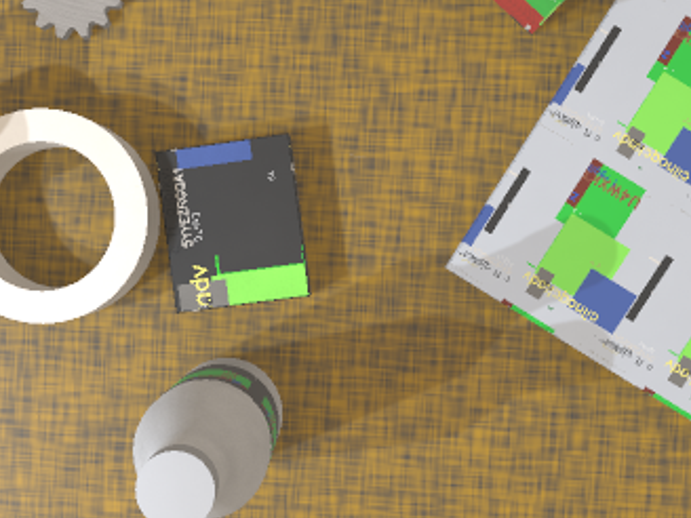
Farther one, the box located at (232,224) or the bottle located at (205,443)?
a. the bottle
b. the box

b.

Please report the distance between the lens and the spot at (110,319).
a. 332 cm
b. 698 cm
c. 75 cm
d. 158 cm

c.

Estimate how far the box located at (232,224) lies from the bottle located at (205,443) in the physical scene.
a. 33 cm
b. 11 cm
c. 19 cm

c.

